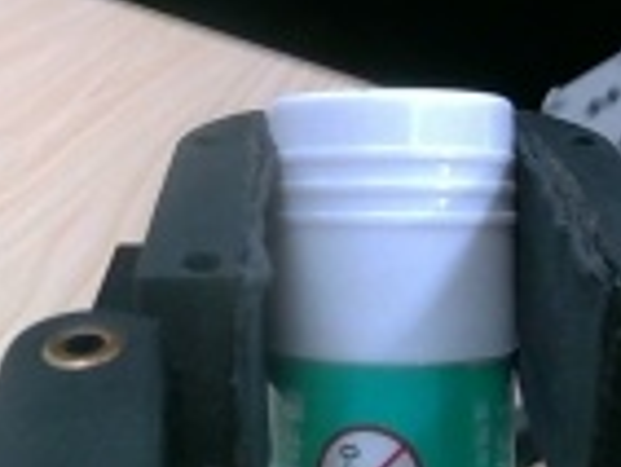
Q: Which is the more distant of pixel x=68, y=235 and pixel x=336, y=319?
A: Pixel x=68, y=235.
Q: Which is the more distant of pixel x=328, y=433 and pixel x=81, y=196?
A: Pixel x=81, y=196.
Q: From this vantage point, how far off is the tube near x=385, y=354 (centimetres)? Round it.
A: 9 centimetres.
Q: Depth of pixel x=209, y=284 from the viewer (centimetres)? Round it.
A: 7 centimetres.
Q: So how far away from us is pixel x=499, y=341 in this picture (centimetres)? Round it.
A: 9 centimetres.
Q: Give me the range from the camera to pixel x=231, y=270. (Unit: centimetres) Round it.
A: 8 centimetres.
